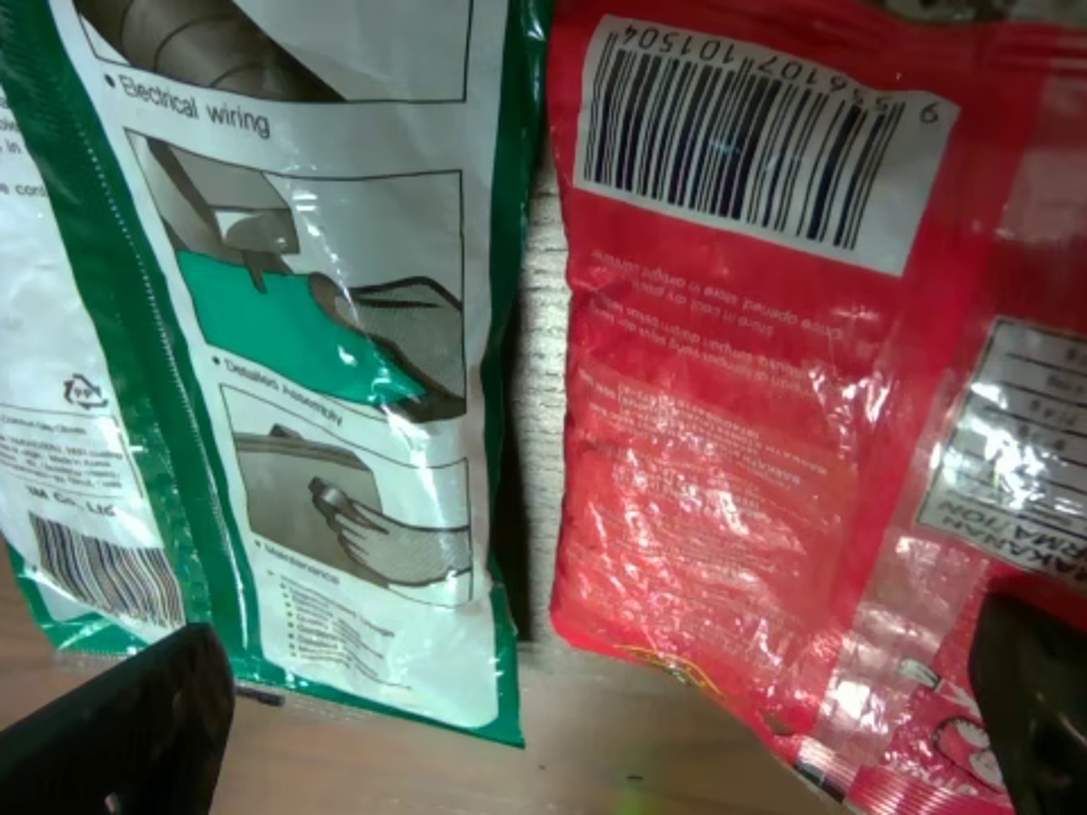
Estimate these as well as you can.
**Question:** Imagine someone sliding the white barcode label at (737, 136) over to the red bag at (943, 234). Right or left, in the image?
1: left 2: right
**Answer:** 2

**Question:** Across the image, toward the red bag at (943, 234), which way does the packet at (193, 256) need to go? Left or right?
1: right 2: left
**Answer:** 1

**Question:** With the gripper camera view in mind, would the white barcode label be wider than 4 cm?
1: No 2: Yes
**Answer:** 1

